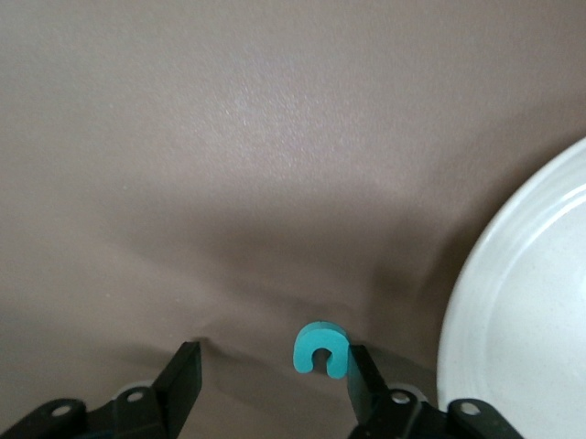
1. Is pixel (495, 404) nearer than 9 cm to the camera or not? Return a boolean.
false
2. Straight-line distance, pixel (495, 404) to pixel (376, 208) in centimeters?
10.1 cm
3. What's the camera's distance to pixel (88, 146) in centimeters?
14.8 cm
4. please estimate depth for pixel (247, 252)
[centimeters]
15.2 cm
5. In this picture, how far from the camera is pixel (422, 251) in centimeters?
15.1 cm
6. How far is pixel (293, 113) from where the picture was taken in centimeters?
14.5 cm
